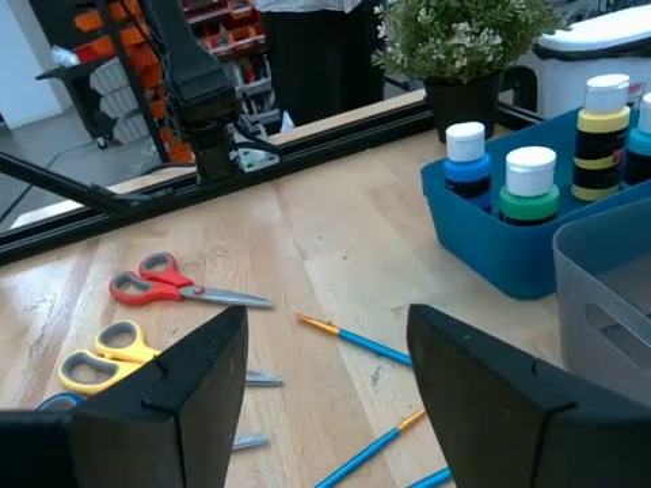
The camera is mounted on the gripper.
If the plant were pulled directly toward the scissors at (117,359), would it move to the right or left in the image?
Answer:
left
On the horizontal interval spanning the centers of the scissors and the plant, which end, right or left, is the plant at?
Answer:
right
With y growing downward, would a filter keeping objects whose y is greater than the y of the scissors keep the plant?
Answer:
no
